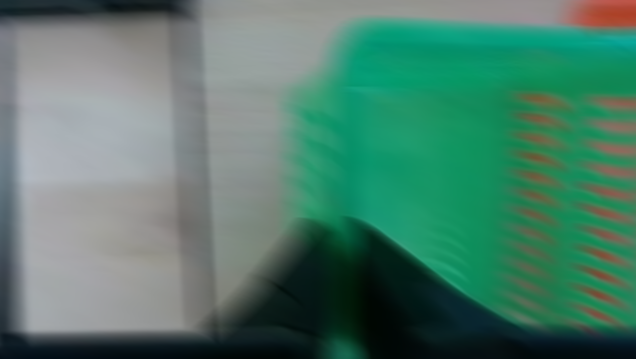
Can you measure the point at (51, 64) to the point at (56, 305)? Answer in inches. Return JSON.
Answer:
{"result_in": 5.3}
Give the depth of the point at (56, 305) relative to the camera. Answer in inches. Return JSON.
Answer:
{"result_in": 9.7}
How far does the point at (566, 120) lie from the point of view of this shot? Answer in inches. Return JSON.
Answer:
{"result_in": 6.1}
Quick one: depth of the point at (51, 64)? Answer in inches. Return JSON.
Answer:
{"result_in": 9.6}
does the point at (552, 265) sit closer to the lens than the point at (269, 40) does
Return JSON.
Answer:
{"result": true}
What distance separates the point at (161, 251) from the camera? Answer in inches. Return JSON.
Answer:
{"result_in": 9.9}
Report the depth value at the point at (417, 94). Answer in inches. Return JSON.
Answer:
{"result_in": 6.7}
